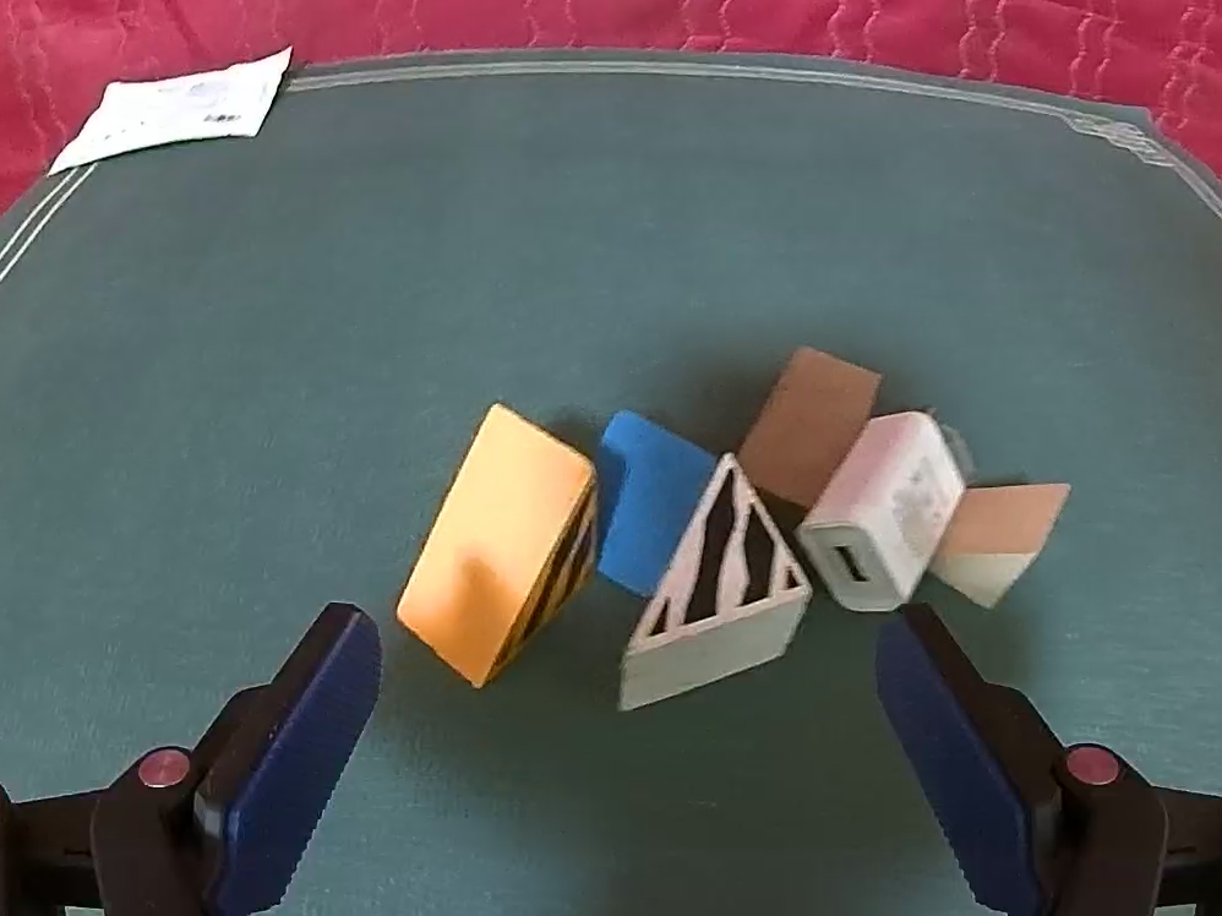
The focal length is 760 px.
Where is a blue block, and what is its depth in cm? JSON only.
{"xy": [654, 502], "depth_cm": 18.0}
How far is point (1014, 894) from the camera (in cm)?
5.9
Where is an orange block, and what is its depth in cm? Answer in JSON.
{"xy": [495, 539], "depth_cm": 16.3}
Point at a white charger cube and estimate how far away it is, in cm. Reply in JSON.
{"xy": [887, 514], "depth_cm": 16.5}
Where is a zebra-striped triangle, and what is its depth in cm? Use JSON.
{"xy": [727, 588], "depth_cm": 14.9}
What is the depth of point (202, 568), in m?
0.176
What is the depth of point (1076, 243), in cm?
31.8
